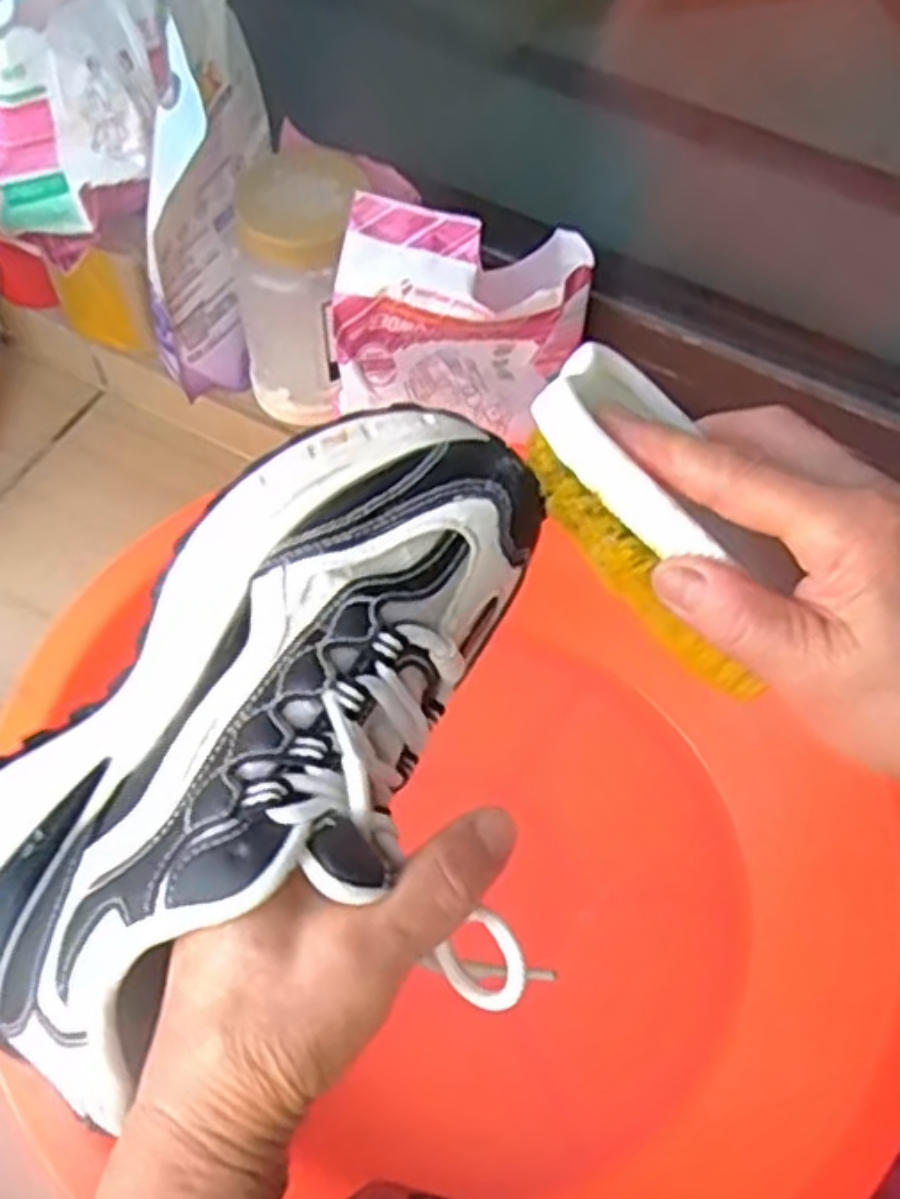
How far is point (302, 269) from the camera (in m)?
0.715
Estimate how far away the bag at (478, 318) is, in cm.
71.4
